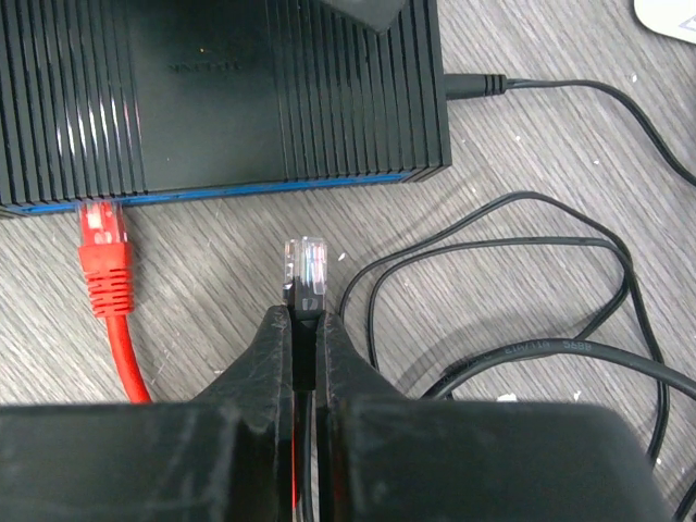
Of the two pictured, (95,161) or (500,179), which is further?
(500,179)

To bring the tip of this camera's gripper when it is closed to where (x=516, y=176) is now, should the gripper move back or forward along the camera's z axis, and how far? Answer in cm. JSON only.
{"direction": "forward", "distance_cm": 2.7}

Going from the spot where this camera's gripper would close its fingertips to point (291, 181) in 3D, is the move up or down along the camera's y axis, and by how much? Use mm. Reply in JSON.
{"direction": "up", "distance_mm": 43}

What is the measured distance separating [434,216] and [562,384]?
80mm

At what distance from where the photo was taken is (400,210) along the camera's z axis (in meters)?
0.167

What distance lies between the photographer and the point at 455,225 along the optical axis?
0.556 feet

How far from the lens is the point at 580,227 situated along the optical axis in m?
0.181

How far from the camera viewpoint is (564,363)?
7.09 inches

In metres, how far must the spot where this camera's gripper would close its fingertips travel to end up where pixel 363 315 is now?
0.024

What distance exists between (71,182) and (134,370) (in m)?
0.059

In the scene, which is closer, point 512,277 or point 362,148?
point 362,148

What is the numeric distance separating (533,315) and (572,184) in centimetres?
5.1

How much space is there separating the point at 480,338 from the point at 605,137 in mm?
89

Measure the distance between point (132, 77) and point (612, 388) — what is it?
0.646ft

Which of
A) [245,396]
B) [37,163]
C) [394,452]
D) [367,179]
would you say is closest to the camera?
[394,452]

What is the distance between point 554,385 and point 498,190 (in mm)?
75

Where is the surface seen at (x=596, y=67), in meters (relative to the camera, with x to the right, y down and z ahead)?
(0.092, -0.072, 0.181)

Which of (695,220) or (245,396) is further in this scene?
(695,220)

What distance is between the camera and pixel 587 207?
0.181m

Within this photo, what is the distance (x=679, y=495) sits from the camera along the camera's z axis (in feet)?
0.624

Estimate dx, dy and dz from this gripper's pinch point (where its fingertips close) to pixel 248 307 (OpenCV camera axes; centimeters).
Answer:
(-2.1, -0.4, 0.8)

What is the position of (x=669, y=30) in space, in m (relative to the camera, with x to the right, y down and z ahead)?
(0.120, -0.086, 0.185)

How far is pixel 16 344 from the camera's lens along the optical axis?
0.142 meters

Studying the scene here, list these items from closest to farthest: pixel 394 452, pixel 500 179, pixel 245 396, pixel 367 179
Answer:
pixel 394 452
pixel 245 396
pixel 367 179
pixel 500 179

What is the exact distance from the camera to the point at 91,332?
0.147m

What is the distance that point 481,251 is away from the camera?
17.3cm

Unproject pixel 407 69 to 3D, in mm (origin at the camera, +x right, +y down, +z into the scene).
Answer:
(17, -56, 139)
